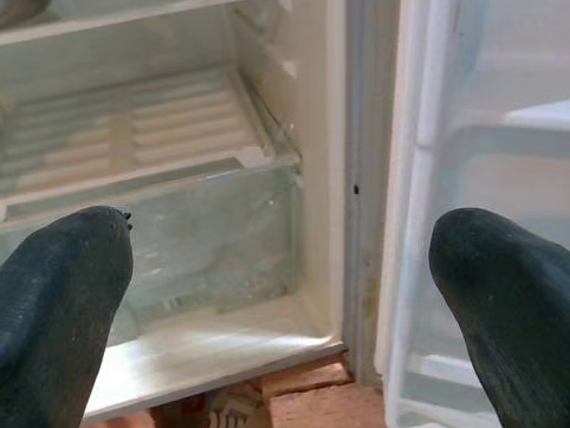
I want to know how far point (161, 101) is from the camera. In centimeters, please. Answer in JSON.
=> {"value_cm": 60.1}
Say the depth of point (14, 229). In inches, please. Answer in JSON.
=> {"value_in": 18.5}
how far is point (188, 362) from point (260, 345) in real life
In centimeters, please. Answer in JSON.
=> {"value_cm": 9.1}
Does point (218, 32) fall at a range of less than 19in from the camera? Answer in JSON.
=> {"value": false}
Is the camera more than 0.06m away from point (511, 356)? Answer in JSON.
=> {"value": true}
